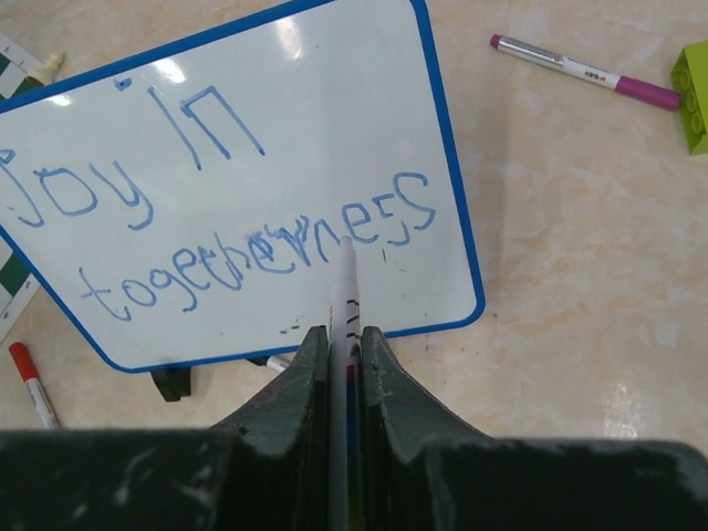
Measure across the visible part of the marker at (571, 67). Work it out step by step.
Real span ~ 14.1 cm
Edge pixels: (490, 40), (678, 103)
Span in pixels = sqrt((678 - 490)**2 + (103 - 40)**2) = 198 px
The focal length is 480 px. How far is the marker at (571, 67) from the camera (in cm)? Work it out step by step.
Distance = focal length * real span / span in pixels = 480 * 14.1 / 198 = 34.2 cm
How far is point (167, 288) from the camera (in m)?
0.327
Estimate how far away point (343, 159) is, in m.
0.258
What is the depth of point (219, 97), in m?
0.246
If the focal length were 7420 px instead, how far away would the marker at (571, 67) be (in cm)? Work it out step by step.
Distance = focal length * real span / span in pixels = 7420 * 14.1 / 198 = 528.4 cm
